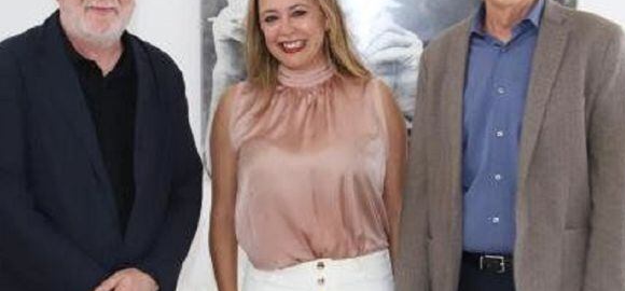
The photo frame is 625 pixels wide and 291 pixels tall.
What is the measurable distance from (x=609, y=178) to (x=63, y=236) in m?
1.15

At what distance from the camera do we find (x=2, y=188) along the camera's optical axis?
1.53 metres

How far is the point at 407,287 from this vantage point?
5.51 feet

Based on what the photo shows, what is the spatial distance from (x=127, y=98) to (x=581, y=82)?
3.25ft

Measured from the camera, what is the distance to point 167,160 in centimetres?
173

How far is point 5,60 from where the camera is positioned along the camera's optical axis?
158 centimetres

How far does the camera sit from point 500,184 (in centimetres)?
153

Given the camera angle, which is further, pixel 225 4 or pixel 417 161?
pixel 225 4

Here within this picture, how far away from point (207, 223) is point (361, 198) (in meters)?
1.10

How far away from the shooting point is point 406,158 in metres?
1.87

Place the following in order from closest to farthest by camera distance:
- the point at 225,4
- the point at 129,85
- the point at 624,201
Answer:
the point at 624,201 < the point at 129,85 < the point at 225,4

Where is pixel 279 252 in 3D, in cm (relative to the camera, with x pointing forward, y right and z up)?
(172, -8, -25)

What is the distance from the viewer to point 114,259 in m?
1.63

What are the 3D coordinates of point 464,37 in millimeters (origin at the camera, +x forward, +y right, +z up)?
(1595, 330, 236)

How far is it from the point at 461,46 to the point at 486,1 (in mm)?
117

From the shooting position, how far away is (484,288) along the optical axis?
5.12 ft

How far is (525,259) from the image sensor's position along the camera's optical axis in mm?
1484

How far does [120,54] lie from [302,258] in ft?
2.16

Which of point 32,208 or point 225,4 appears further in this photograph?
point 225,4

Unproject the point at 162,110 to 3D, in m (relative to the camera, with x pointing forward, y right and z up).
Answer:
(1.72, -0.36, 0.08)

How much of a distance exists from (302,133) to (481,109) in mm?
431

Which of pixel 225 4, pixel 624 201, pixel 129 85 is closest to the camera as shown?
pixel 624 201

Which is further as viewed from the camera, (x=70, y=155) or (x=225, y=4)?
(x=225, y=4)
